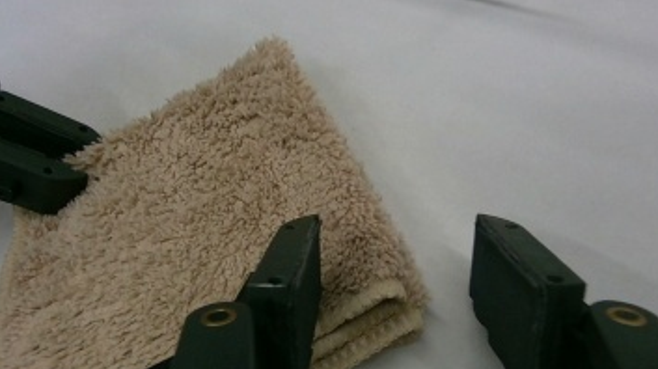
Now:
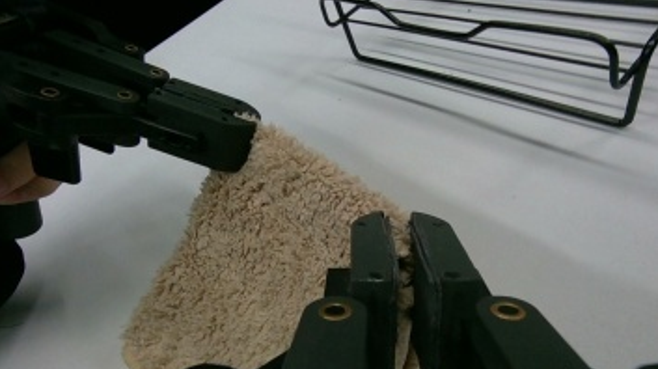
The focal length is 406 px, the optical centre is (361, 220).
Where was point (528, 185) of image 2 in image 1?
[449, 37]
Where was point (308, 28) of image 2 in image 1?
out of view
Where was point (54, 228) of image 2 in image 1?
out of view
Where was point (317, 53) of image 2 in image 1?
out of view
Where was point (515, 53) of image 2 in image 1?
out of view
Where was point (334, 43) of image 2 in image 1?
out of view
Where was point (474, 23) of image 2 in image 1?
out of view
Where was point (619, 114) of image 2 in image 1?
out of view
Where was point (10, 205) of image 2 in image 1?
out of view
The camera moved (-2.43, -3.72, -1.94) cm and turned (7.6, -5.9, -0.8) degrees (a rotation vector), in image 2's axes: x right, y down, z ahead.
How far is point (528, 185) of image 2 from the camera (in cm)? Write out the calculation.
In image 1: (449, 37)
Lens distortion: small
Without the rotation = (449, 37) rotated by (-7.6, 5.9, 0.8) degrees = (491, 96)
Parallax in y = 96 - 185 = -89 px
Pixels from centre = 96 - 220 = -124 px
Depth = (focal length · move down - pixels from centre · move ahead) / parallax = (406 · (-3.72) - (-124) · (-1.94)) / (-89) = (-1510.32 - 240.56) / (-89) = -1750.88 / (-89) = 19.7 cm
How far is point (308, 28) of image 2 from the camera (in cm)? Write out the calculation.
In image 1: out of view, so can't triangulate
Depth ≈ 37.8 cm
